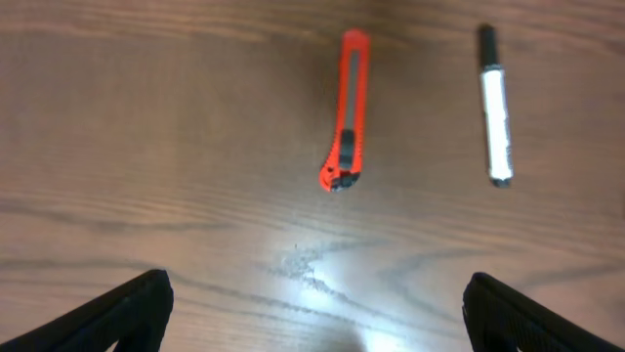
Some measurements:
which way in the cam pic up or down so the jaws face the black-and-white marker up
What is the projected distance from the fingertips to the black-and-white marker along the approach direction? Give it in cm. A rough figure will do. 21
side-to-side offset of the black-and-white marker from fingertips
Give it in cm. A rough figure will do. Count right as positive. +16
